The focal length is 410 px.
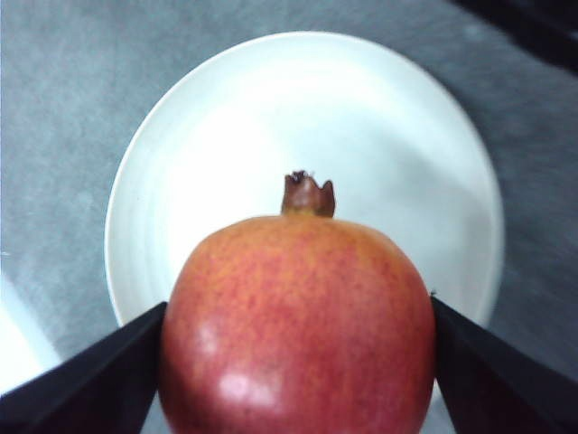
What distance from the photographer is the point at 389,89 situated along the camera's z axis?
0.206 meters

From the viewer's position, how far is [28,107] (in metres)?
0.297

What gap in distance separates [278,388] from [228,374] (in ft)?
0.036

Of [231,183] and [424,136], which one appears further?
[231,183]

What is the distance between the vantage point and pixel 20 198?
0.287m

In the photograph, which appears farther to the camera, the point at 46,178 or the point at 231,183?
the point at 46,178

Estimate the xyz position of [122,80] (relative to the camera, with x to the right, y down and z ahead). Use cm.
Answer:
(-11.7, -9.1, 27.4)

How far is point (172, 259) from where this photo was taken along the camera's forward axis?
0.237 meters

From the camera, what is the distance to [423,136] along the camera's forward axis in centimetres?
20.3

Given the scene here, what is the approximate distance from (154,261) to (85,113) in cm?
12.4

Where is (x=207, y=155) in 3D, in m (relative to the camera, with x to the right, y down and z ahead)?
(-0.053, -0.035, 0.241)

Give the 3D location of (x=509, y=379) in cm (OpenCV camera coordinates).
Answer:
(3.8, 2.9, 7.4)

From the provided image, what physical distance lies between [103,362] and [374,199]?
158 mm

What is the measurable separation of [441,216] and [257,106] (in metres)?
0.117

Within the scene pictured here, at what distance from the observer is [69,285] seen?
0.264 metres

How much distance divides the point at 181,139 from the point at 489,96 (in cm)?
16.6

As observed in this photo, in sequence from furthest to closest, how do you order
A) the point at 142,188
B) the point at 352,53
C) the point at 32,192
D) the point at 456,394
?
the point at 32,192 → the point at 142,188 → the point at 352,53 → the point at 456,394

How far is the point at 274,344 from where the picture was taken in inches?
3.34

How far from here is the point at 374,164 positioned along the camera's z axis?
21.6cm

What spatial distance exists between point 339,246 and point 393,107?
0.439 feet

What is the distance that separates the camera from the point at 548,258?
186mm

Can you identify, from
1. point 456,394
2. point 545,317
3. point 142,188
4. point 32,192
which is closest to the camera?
point 456,394

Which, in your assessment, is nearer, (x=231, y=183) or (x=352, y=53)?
(x=352, y=53)
